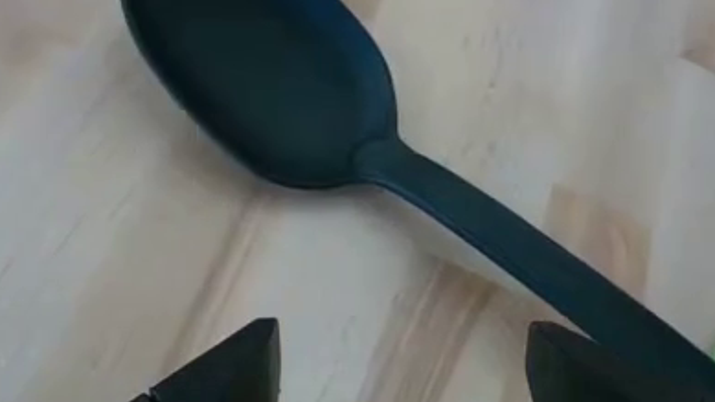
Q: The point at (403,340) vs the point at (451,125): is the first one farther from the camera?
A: No.
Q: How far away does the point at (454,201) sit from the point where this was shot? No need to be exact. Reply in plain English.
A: The point at (454,201) is at a depth of 19 centimeters.
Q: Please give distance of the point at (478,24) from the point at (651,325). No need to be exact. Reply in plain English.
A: Measured point to point, the point at (478,24) and the point at (651,325) are 14 centimeters apart.
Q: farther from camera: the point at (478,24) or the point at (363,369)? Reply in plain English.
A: Depth comparison of the point at (478,24) and the point at (363,369): the farther is the point at (478,24).
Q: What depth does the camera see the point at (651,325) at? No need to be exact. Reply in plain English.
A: Measured from the camera, the point at (651,325) is 18 centimeters away.
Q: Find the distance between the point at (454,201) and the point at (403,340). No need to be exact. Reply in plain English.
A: A string stretched from the point at (454,201) to the point at (403,340) would measure 5 centimeters.
